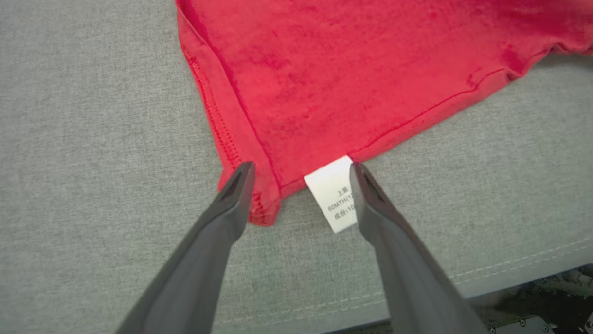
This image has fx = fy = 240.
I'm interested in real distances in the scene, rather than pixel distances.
What is the Euclidean distance between the spot at pixel x=297, y=195 and the spot at pixel x=104, y=301?
about 11.8 centimetres

How far is it from the spot at pixel x=342, y=230 over to the spot at pixel x=75, y=43?
about 21.5 centimetres

Can you tell how far the spot at pixel x=160, y=146 is from the camera?
about 13.6 centimetres

I'd like the distance from the camera to the spot at pixel x=342, y=230.
about 13.3 centimetres

I want to know how far the spot at pixel x=104, y=301 is from the camera.
about 12.4 centimetres

What's the depth to the spot at pixel x=36, y=43?
about 15.1 centimetres

